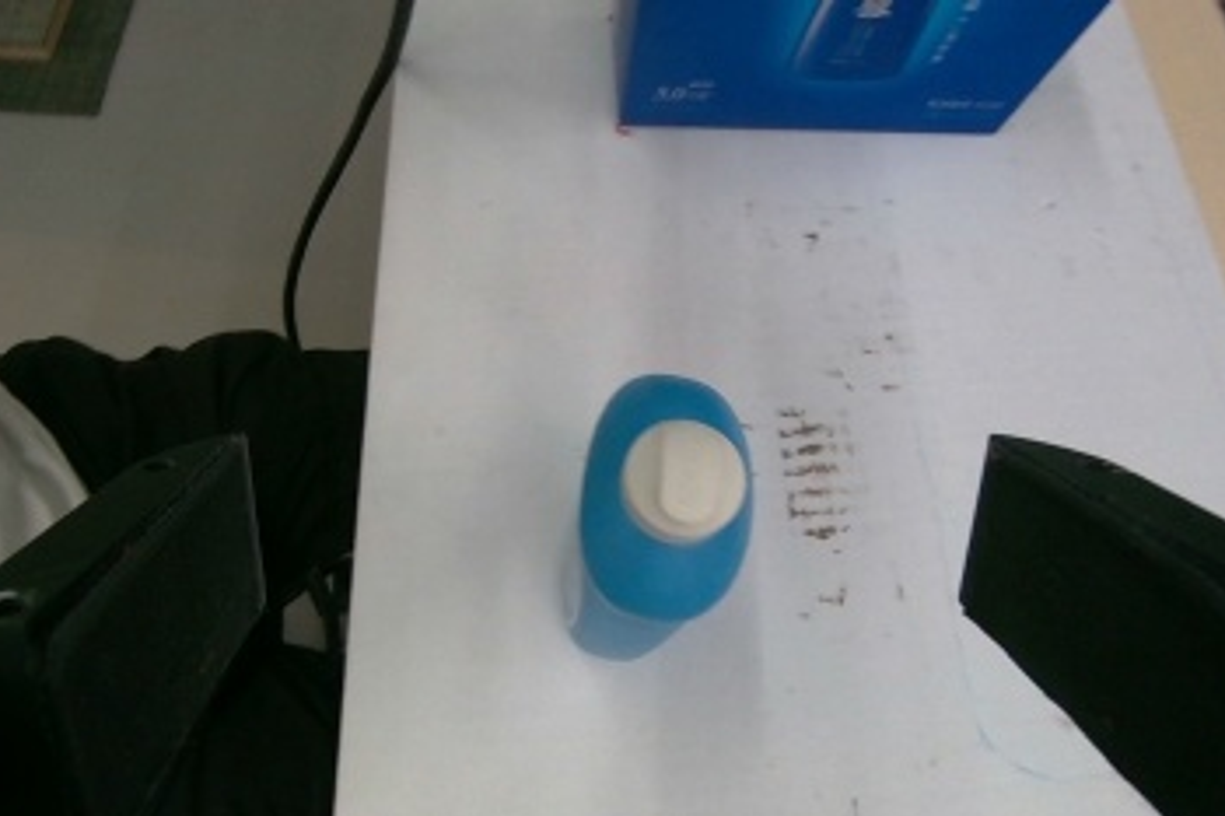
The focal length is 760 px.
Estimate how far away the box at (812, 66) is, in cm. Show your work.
Real size ≈ 24.6 cm
Endpoints: (621, 66), (1051, 66)
Size in pixels = 1051 - 621 = 430 px
Depth = focal length · real size / size in pixels = 760 · 24.6 / 430 = 43.5 cm
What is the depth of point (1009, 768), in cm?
35.3
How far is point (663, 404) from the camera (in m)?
0.244
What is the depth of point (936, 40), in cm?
41.4
